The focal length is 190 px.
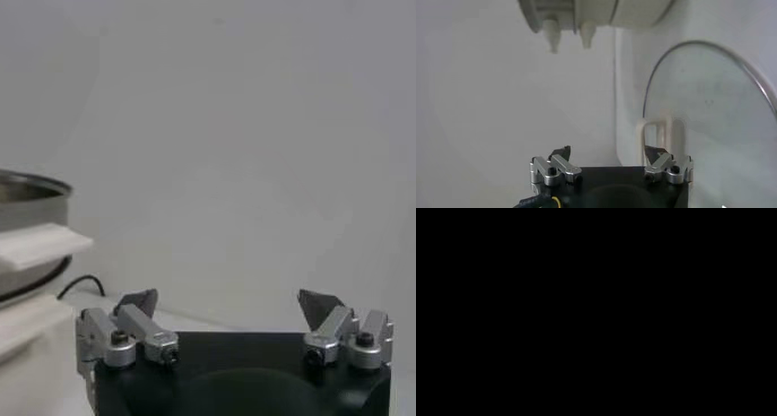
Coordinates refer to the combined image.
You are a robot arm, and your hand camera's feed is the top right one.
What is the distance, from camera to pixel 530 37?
0.61 m

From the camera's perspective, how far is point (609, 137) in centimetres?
71.0

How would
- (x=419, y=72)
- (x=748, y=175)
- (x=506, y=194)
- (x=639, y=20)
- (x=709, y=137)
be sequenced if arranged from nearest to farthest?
(x=748, y=175), (x=709, y=137), (x=639, y=20), (x=419, y=72), (x=506, y=194)

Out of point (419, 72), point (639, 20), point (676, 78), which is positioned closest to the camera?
point (676, 78)

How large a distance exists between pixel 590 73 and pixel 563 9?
39.9 cm

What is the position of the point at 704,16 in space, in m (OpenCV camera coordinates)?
(0.123, -0.103, 0.212)

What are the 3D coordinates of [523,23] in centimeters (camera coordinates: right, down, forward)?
(-24.2, -26.5, 59.6)

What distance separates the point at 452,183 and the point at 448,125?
0.22 m

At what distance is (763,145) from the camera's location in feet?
0.51

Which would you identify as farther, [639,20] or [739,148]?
[639,20]

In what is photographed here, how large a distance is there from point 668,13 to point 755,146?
220 millimetres

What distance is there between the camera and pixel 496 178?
683mm

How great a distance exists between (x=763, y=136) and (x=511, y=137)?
2.247ft

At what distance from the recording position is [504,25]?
23.17 inches

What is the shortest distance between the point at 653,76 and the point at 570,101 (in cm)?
38.1

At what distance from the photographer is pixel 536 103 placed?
2.136 feet

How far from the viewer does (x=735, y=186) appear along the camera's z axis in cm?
18.3

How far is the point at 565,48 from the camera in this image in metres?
0.63

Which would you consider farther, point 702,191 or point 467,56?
point 467,56

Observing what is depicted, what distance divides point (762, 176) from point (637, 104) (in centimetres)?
30.7

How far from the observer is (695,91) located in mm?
234

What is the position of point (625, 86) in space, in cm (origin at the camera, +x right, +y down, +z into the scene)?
(8.0, -5.7, 54.7)
